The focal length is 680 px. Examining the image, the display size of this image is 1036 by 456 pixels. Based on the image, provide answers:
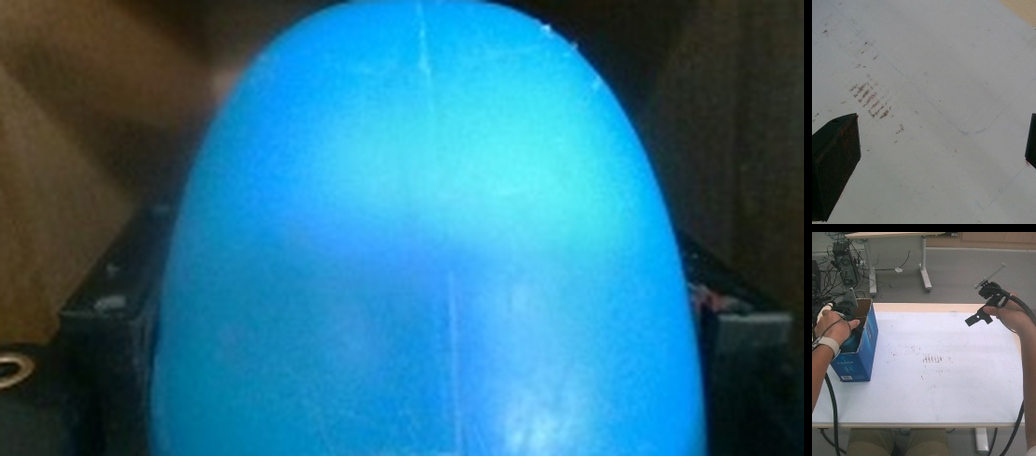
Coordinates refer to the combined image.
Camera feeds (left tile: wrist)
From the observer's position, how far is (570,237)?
72 millimetres

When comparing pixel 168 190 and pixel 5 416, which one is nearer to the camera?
pixel 5 416

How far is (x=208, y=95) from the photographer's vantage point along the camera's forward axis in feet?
0.671

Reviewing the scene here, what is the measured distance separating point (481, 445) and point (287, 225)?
28 millimetres

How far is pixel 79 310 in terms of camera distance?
72mm

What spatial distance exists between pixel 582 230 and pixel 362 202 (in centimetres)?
2.3

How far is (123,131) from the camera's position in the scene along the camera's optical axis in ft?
0.418

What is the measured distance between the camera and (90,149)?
10.0 centimetres

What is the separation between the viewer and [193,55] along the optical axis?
0.616 ft

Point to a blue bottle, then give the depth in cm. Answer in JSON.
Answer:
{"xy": [428, 290], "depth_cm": 6.7}

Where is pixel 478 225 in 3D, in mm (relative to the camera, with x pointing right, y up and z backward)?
(7, 0, -70)

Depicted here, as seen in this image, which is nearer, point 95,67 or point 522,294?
point 522,294

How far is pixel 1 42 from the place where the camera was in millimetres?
83

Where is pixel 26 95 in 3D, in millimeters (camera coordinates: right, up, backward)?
(-52, 18, -89)

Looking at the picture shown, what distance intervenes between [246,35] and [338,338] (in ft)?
0.535

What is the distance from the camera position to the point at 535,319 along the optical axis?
0.224ft

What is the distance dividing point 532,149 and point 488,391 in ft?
0.084

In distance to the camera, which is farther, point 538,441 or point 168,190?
point 168,190
